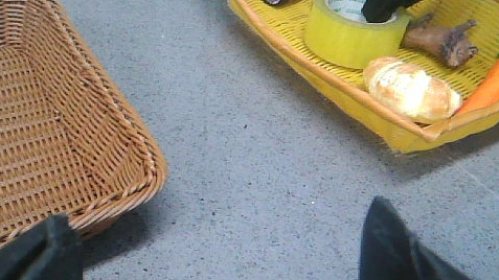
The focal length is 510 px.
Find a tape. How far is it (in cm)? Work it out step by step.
Pixel: (342, 30)
Edge pixels: (310, 12), (399, 46)
Size in the image = √((399 - 310)² + (46 - 12)²) = 95 px
True size ≈ 10.5 cm
Depth = focal length × true size / size in the image = 510 × 10.5 / 95 = 56.4 cm
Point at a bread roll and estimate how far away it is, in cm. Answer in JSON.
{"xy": [411, 88], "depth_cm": 47.1}
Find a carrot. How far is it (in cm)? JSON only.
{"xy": [498, 84], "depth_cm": 50.7}
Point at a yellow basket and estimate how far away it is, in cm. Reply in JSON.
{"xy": [309, 65], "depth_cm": 47.8}
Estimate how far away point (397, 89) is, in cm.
47.3
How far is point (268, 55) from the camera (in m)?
0.600
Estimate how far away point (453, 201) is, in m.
0.442
